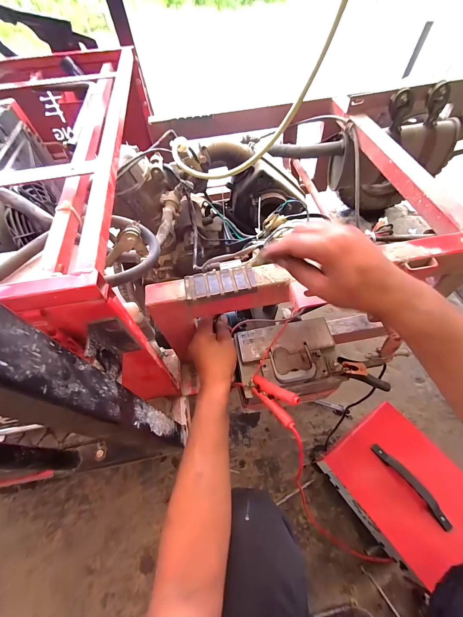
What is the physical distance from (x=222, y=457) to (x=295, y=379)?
0.17m

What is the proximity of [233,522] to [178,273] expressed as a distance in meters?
0.50

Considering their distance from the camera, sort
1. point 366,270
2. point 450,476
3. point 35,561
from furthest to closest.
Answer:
point 35,561
point 450,476
point 366,270

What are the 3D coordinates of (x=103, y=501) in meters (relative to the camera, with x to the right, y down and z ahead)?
(-0.351, 0.530, 0.715)

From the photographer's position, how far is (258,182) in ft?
2.03

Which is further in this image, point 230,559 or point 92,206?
point 230,559

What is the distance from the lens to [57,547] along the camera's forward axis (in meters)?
0.67

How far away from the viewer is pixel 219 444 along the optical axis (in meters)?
0.38

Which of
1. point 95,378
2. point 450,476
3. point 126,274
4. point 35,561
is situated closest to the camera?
point 95,378

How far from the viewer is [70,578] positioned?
635mm

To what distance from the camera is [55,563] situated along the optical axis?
0.65 meters

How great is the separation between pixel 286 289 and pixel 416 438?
528 millimetres

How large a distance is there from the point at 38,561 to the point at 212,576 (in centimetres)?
66.4

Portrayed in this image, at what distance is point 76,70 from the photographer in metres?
0.64

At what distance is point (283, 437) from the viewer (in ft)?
2.53

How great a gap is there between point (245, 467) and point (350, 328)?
19.33 inches

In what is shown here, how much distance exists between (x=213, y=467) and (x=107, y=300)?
26.7 centimetres

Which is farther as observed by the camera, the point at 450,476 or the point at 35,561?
the point at 35,561

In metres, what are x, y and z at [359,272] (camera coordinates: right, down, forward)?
(0.124, -0.034, 0.252)

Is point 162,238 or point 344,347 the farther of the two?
point 344,347

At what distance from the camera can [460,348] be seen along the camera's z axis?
23.7 cm

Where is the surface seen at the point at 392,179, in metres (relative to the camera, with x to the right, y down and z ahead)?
(0.346, -0.276, 0.558)

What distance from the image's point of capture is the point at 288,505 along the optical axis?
0.69 metres
